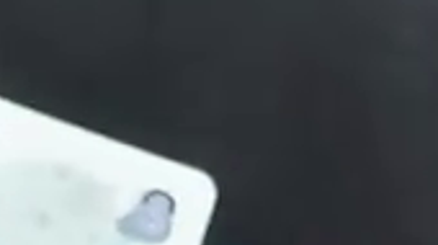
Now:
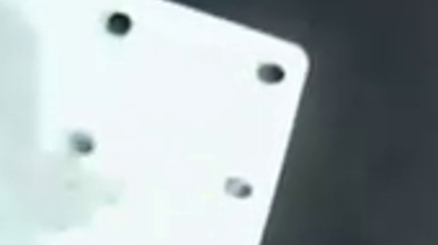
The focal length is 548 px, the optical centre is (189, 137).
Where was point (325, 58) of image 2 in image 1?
[240, 189]
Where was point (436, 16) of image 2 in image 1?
[408, 132]
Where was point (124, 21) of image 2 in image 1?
out of view
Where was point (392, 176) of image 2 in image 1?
out of view
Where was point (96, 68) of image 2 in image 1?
out of view
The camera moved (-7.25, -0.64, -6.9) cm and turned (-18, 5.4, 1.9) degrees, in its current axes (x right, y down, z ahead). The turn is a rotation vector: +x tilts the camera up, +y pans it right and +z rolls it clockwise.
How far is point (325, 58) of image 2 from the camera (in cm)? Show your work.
Match in image 1: (240, 189)
Lens distortion: too large to triangulate
Estimated depth ≈ 28.5 cm
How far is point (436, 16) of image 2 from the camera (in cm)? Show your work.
Match in image 1: (408, 132)
Lens distortion: too large to triangulate
Estimated depth ≈ 29.9 cm
